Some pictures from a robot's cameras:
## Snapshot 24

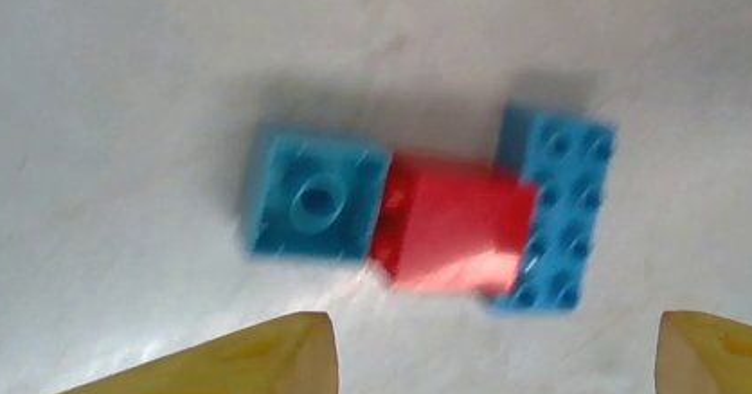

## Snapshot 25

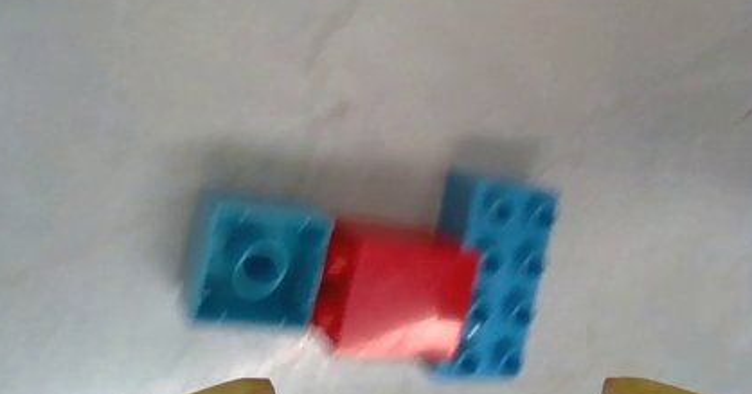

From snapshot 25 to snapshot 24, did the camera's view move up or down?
Down.

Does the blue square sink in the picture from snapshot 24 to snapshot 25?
Yes.

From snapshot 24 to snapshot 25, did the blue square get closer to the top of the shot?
No.

